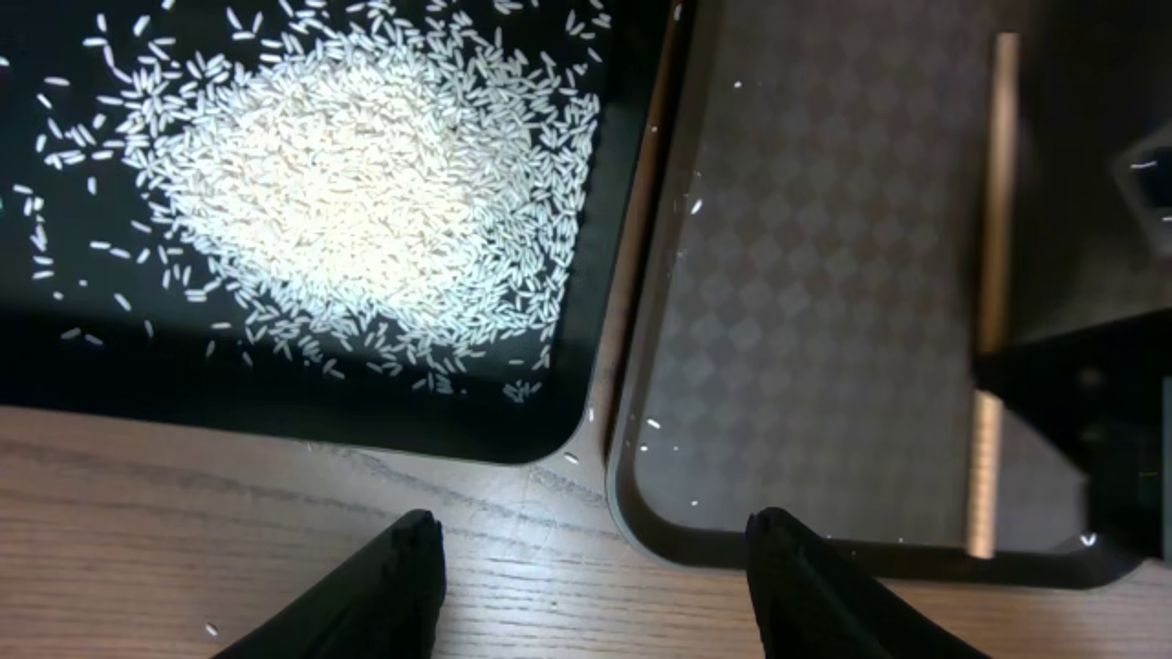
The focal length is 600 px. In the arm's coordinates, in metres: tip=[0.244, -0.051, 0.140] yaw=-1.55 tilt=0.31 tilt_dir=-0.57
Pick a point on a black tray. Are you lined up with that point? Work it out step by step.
Black tray: at (143, 378)
Spot straight below the gripper: (522, 341)
Offset right in the image ~ -0.137 m
Offset up in the image ~ -0.009 m
Image right, in the arm's axes = (cos(yaw), sin(yaw)) = (cos(-1.55), sin(-1.55)) = (0.021, -1.000)
Image up, in the arm's axes = (-sin(yaw), cos(yaw)) = (1.000, 0.021)
Move = offset right * image right + offset up * image up = -0.137 * (0.021, -1.000) + (-0.009) * (1.000, 0.021) = (-0.012, 0.137) m
New position = tip + move = (0.244, -0.051) + (-0.012, 0.137) = (0.232, 0.086) m
Length of the move = sqrt((-0.012)**2 + 0.137**2) = 0.138 m
Lined up (within 0.02 m)? 0.138 >= 0.02, so no
